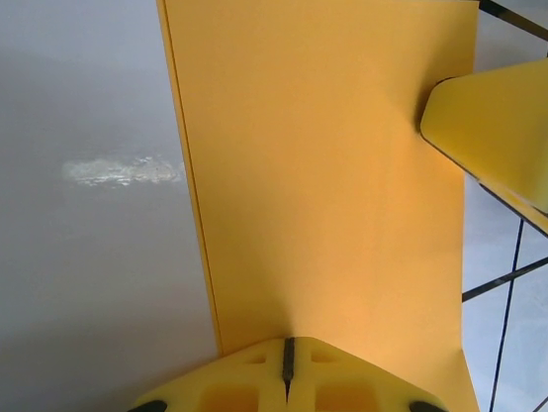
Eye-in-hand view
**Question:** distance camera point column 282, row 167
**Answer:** about 8.5 cm

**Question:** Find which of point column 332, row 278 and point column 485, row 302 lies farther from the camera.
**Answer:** point column 485, row 302

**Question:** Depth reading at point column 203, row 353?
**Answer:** about 8.0 cm

